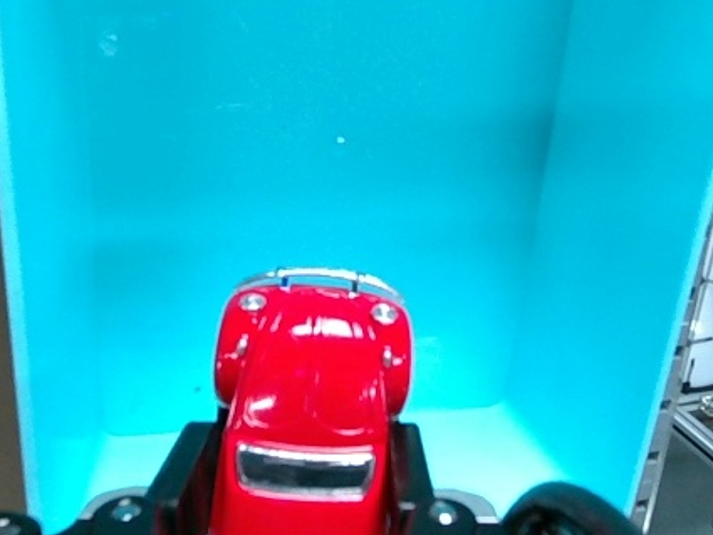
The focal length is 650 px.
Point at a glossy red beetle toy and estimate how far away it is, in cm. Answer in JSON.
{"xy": [314, 354], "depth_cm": 15.0}
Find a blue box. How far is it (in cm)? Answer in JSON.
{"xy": [437, 52], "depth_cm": 28.8}
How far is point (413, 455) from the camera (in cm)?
14.1
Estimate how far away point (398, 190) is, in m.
0.305
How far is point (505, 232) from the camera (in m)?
0.326
